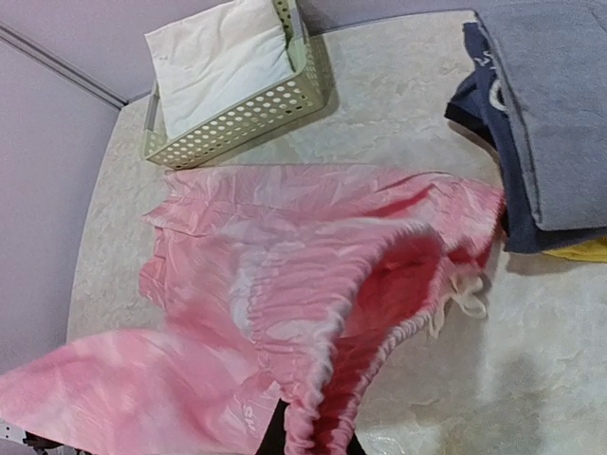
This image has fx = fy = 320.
- the surface at [228, 56] distance to camera: 48.7 centimeters
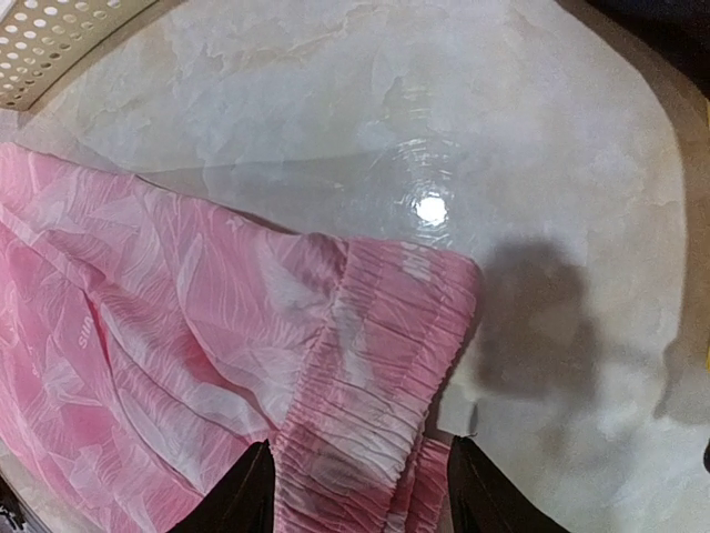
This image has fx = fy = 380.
- the surface at [450, 48] distance to camera: 13.0 centimeters
